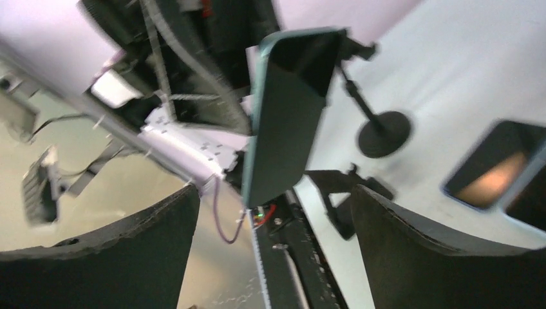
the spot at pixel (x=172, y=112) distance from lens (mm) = 217
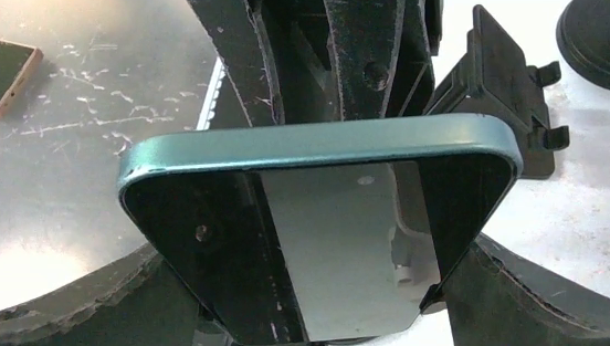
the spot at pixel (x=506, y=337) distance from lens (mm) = 90
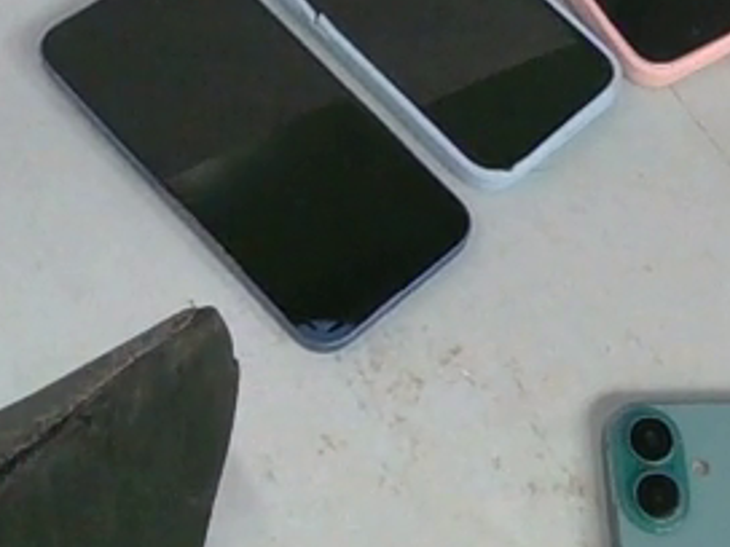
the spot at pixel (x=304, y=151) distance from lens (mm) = 388
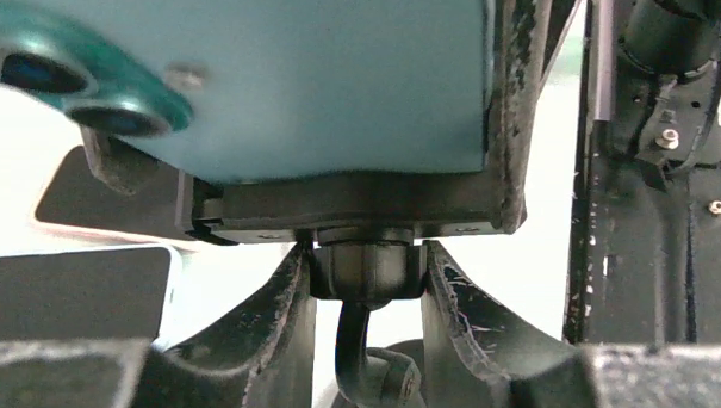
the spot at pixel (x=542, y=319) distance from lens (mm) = 309
